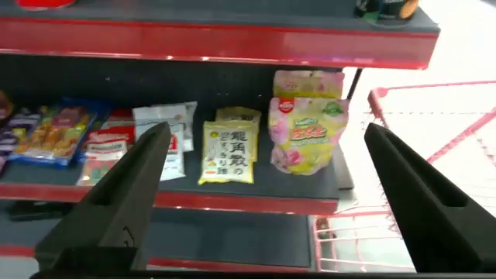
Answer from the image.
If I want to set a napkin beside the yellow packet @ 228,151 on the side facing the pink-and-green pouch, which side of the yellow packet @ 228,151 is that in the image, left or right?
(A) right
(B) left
(A)
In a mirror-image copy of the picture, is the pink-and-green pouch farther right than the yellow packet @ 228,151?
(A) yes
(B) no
(B)
